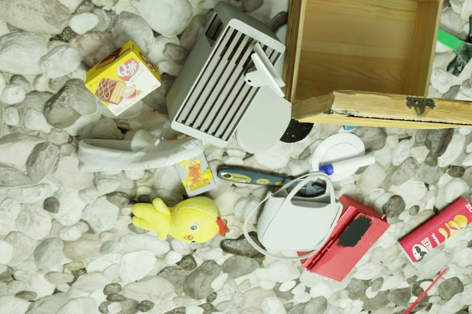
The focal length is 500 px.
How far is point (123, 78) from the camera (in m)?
0.885
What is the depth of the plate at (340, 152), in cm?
118.7
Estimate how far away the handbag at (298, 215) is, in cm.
115.8
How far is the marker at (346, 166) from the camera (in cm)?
117.9
